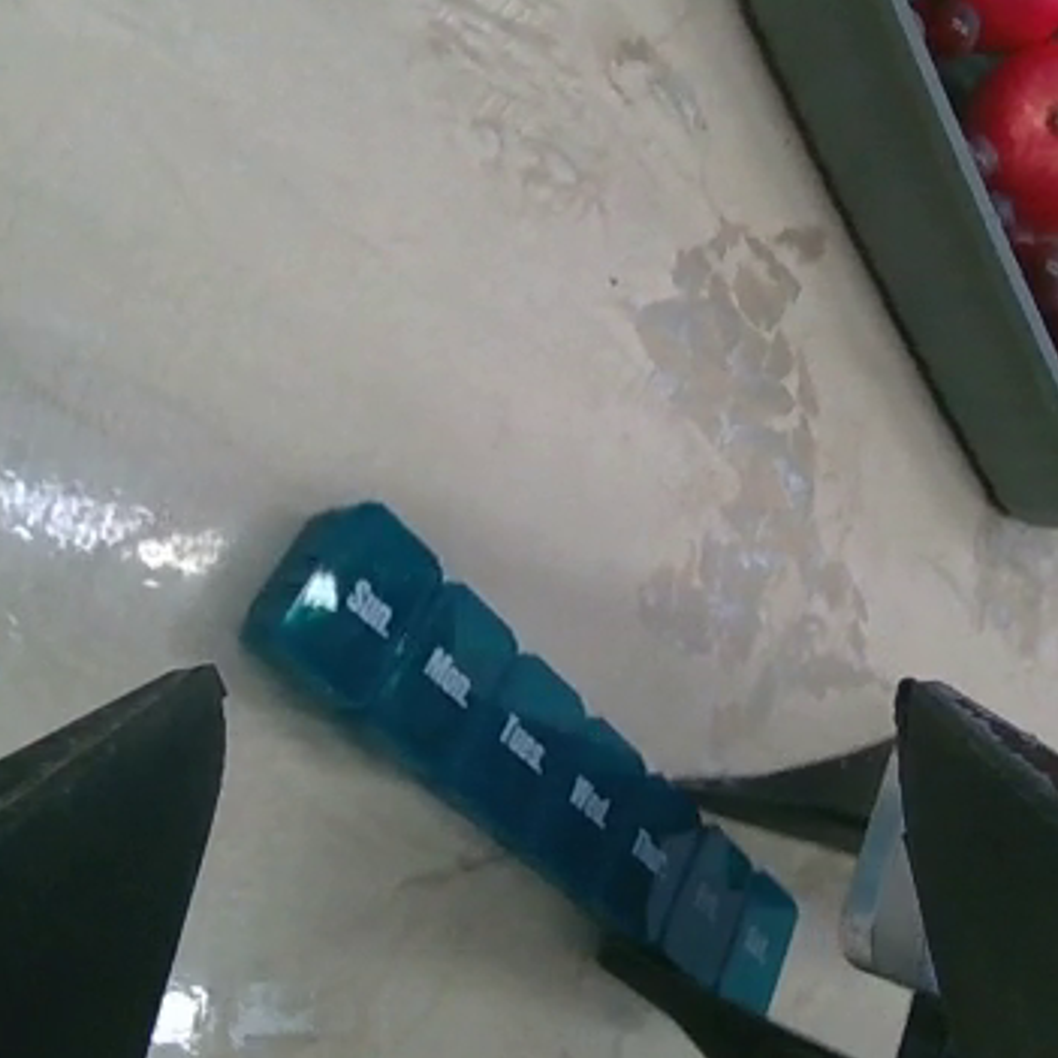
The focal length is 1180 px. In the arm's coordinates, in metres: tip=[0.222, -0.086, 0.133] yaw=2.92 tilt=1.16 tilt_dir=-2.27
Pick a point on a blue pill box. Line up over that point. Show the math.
Blue pill box: at (354, 583)
Spot straight below the gripper: (113, 669)
Error right in the picture ≈ 0.041 m
Error up in the picture ≈ 0.017 m
Picture right, in the arm's axes = (cos(yaw), sin(yaw)) = (cos(2.92), sin(2.92)) = (-0.976, 0.220)
Picture up, in the arm's axes = (-sin(yaw), cos(yaw)) = (-0.220, -0.976)
Move = error right * picture right + error up * picture up = 0.041 * (-0.976, 0.220) + 0.017 * (-0.220, -0.976) = (-0.044, -0.008) m
Target = tip + move = (0.222, -0.086) + (-0.044, -0.008) = (0.178, -0.094) m
Distance to move = sqrt((-0.044)^2 + (-0.008)^2) = 0.045 m
Lined up before the move (within 0.02 m)? 0.045 >= 0.02, so no
